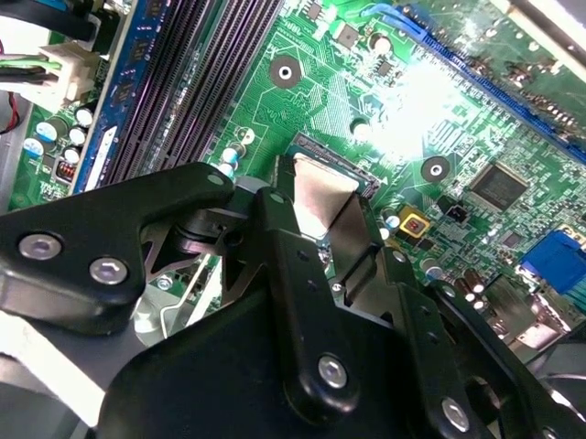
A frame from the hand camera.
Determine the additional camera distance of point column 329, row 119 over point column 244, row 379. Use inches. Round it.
It's 3 inches deeper.
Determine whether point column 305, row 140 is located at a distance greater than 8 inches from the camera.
Nope
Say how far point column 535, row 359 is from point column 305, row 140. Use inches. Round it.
Around 5 inches, point to point.
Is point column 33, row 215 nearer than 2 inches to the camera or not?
Nope
